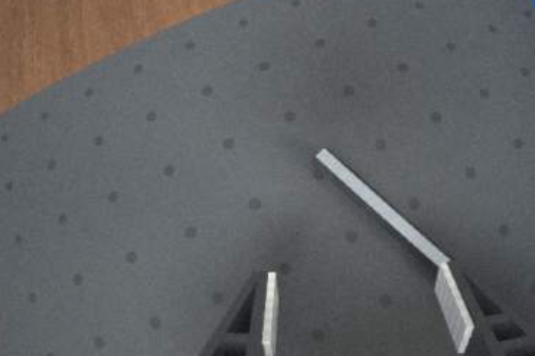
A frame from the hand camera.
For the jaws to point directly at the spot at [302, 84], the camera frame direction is up.
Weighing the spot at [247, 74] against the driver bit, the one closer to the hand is the driver bit.
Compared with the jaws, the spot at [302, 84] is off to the left.
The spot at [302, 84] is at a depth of 13.9 cm.
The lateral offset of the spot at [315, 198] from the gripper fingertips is 0.9 cm left.
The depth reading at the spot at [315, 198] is 12.3 cm.
